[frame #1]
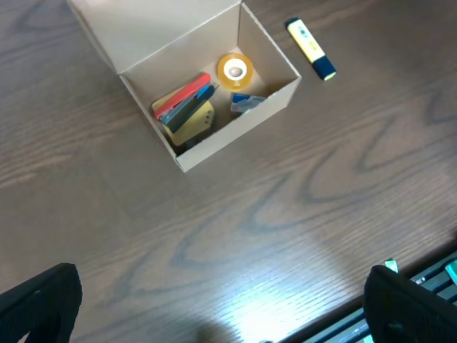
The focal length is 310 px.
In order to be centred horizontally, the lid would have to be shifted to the right.
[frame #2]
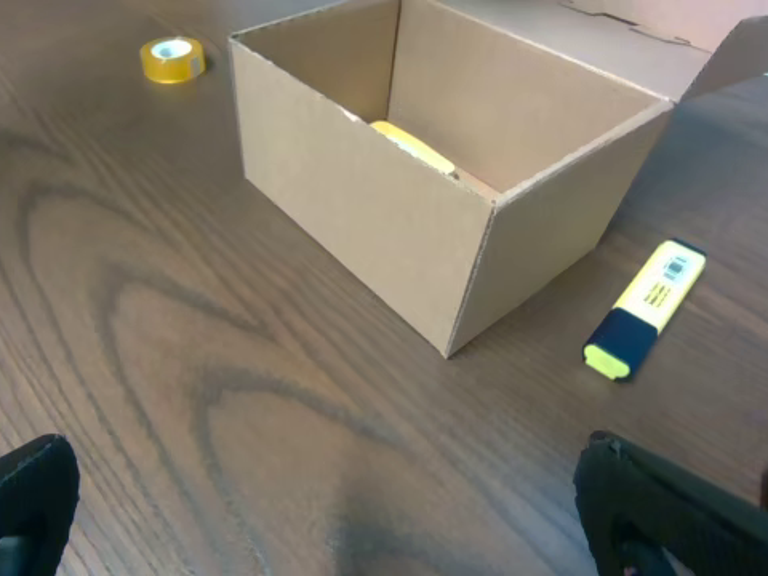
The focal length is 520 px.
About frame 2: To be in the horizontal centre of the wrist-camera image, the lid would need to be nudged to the left.
